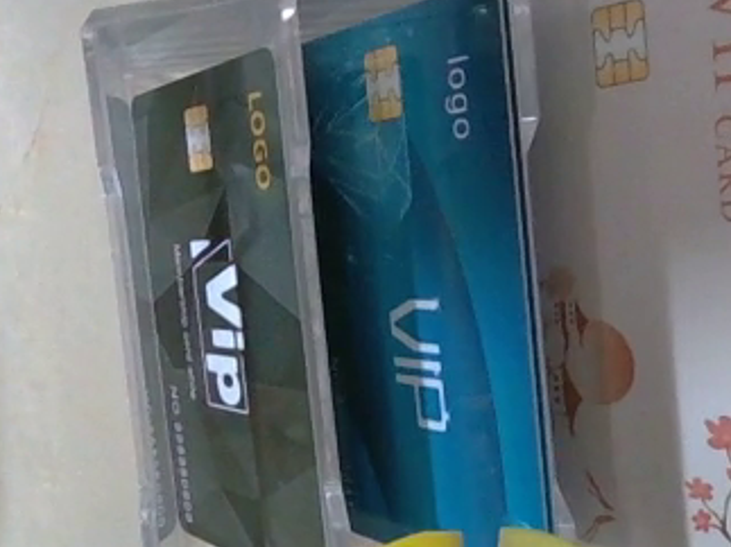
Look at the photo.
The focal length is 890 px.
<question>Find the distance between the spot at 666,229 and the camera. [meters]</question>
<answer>0.117 m.</answer>
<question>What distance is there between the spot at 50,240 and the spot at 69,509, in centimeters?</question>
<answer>5.7 cm.</answer>
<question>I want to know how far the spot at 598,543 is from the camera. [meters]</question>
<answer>0.134 m.</answer>
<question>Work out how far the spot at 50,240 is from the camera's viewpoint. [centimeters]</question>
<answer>19.0 cm.</answer>
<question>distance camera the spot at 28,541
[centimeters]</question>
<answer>19.7 cm.</answer>
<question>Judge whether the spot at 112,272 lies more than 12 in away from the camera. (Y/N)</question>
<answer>N.</answer>
